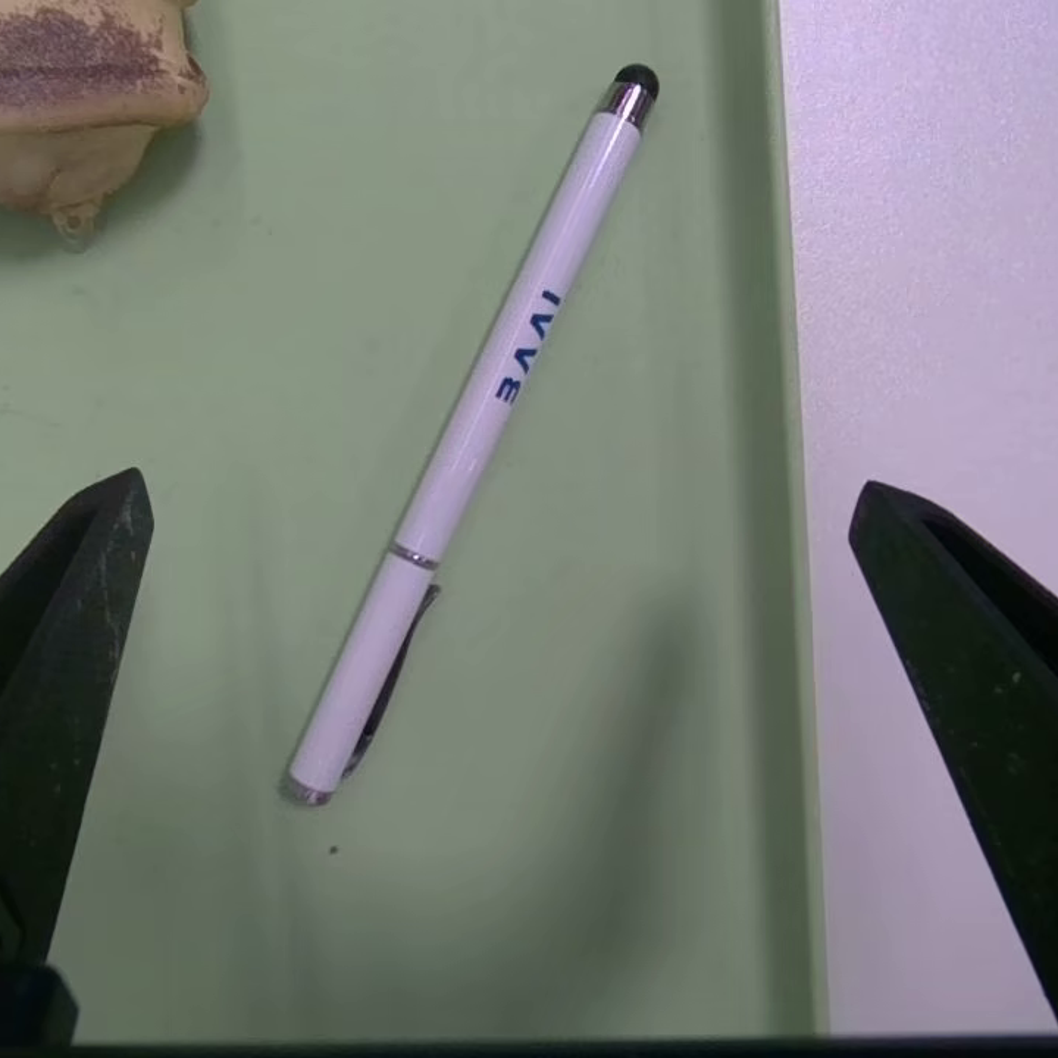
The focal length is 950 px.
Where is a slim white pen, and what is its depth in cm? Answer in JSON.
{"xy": [400, 592], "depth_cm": 16.4}
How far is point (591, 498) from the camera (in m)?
0.170
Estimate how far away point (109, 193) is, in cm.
15.8
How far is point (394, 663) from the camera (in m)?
0.169
